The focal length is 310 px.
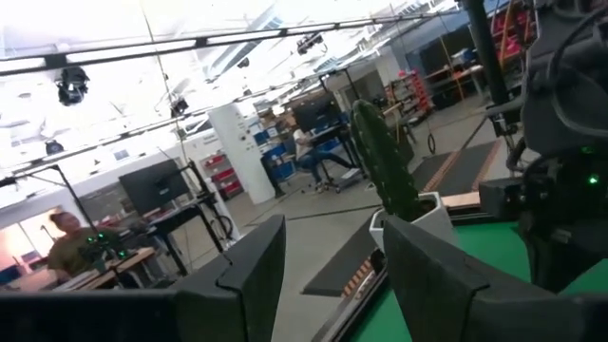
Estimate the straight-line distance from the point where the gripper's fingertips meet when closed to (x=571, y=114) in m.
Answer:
0.294

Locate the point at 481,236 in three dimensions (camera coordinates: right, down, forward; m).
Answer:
(0.396, 0.140, 0.693)

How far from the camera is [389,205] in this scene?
0.594 m

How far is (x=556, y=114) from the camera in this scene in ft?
0.930

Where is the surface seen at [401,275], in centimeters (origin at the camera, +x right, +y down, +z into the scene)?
(2.7, 3.0, 8.9)

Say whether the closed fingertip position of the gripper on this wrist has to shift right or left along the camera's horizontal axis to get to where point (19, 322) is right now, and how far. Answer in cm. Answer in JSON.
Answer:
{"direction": "left", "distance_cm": 4.3}

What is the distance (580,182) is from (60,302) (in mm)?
392

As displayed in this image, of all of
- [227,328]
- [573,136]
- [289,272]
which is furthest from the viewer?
[289,272]

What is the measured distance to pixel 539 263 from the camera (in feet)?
1.147

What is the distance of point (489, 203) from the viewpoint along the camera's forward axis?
36.3cm

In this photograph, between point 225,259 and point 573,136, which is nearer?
point 225,259

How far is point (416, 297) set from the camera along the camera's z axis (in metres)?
0.080

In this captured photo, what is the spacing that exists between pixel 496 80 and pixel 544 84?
0.865 m

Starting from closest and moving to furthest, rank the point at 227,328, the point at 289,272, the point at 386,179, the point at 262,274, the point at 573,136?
the point at 227,328 < the point at 262,274 < the point at 573,136 < the point at 386,179 < the point at 289,272

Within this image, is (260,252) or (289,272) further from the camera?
(289,272)

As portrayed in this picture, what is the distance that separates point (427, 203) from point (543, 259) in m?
0.288

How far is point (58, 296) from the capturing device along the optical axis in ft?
0.114

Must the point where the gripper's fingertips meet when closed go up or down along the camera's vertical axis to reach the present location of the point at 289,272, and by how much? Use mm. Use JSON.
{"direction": "down", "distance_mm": 933}

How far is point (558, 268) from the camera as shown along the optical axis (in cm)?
33.0

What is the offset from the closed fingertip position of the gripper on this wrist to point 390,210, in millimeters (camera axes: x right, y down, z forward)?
(152, 51, 483)

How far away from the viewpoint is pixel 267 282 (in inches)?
3.05

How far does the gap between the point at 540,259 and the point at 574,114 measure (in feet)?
0.563

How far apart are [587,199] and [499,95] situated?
873mm

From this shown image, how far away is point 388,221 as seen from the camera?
0.101m

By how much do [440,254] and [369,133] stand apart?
0.505m

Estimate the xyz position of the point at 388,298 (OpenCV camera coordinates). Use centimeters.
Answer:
(16.4, 25.0, 61.5)
